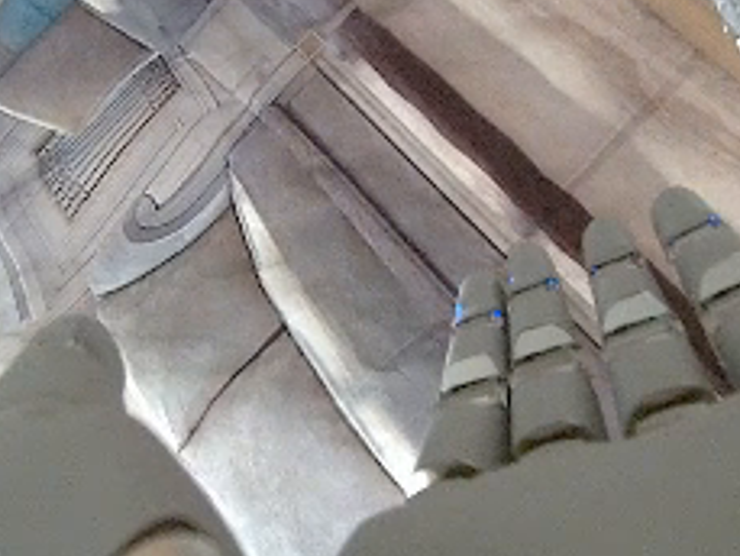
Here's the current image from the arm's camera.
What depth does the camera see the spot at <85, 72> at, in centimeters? It's roughly 87.3 centimeters from the lens.
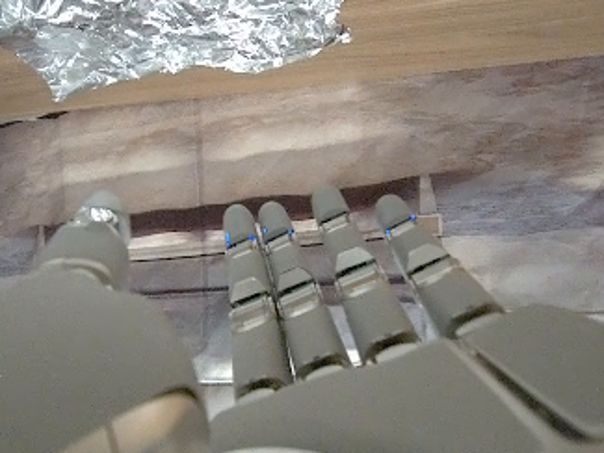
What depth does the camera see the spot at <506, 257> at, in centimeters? It's roughly 51.5 centimeters from the lens.
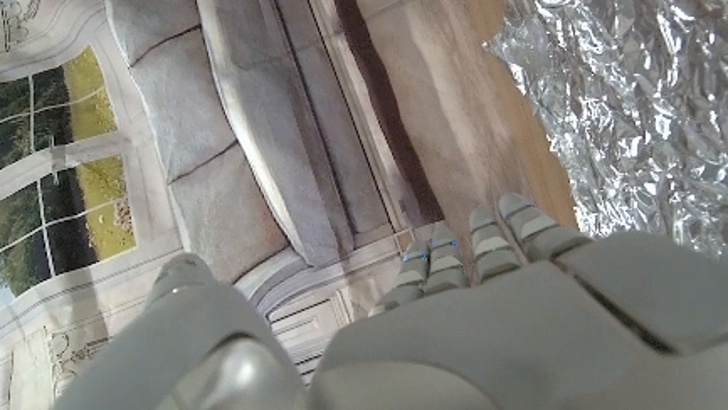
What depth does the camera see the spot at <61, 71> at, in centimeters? It's roughly 66.0 centimeters from the lens.
